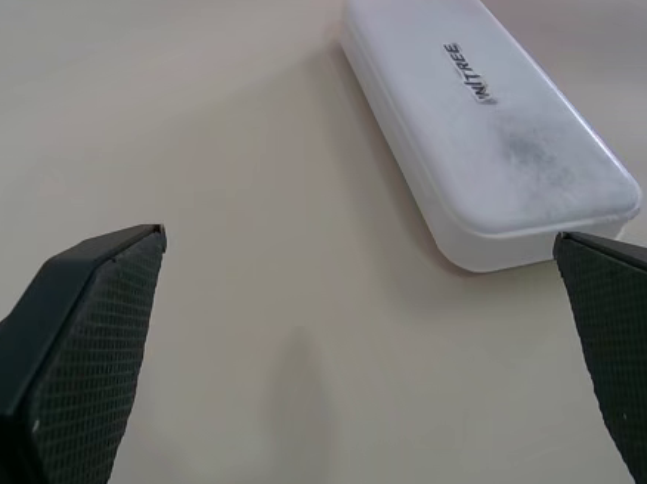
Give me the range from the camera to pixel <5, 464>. Approximately 6.0 centimeters.
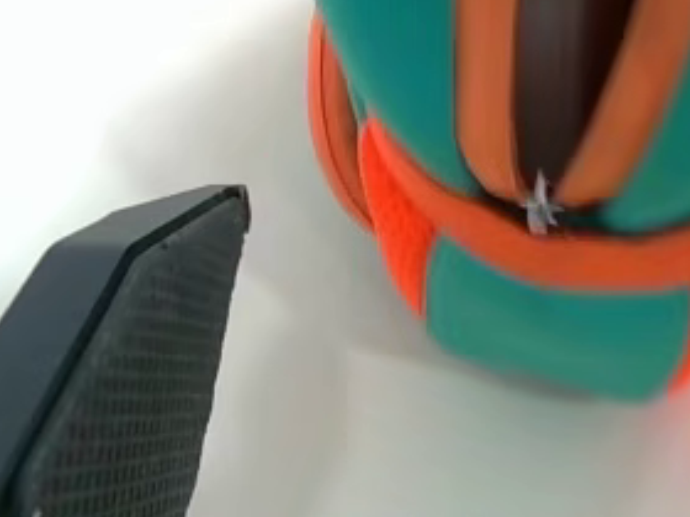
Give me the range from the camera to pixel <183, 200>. Approximately 9.9 centimeters.
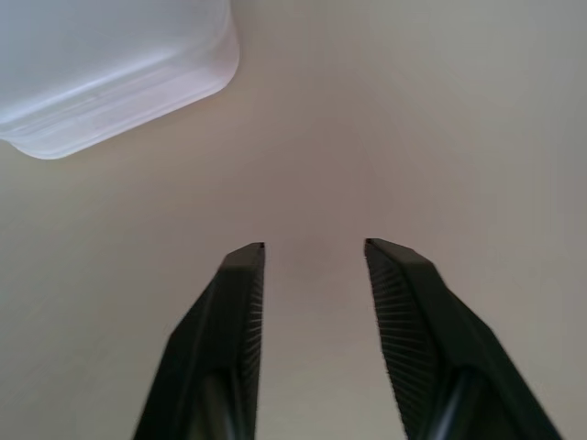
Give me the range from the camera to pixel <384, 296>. Approximately 8.2 centimeters.
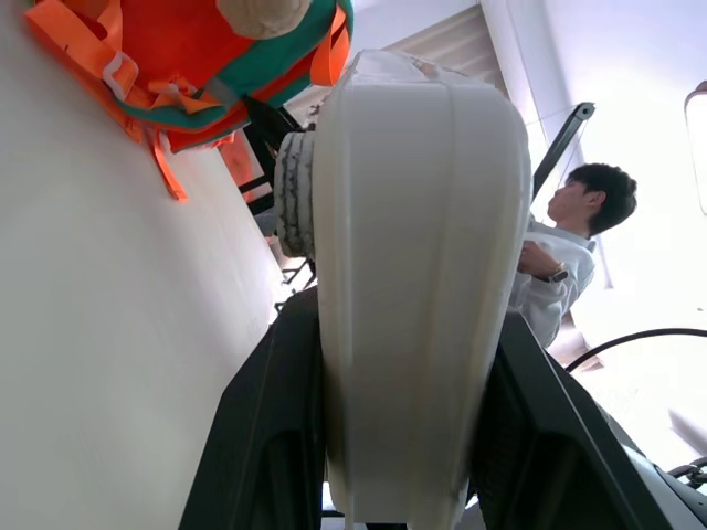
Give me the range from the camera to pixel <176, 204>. Approximately 38.4 centimeters.
